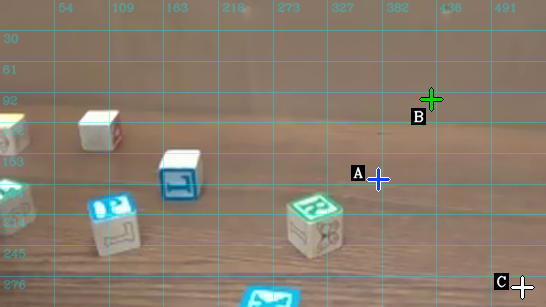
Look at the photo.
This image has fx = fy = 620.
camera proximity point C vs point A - Point C
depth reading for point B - 0.61 metres
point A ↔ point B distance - 0.13 metres
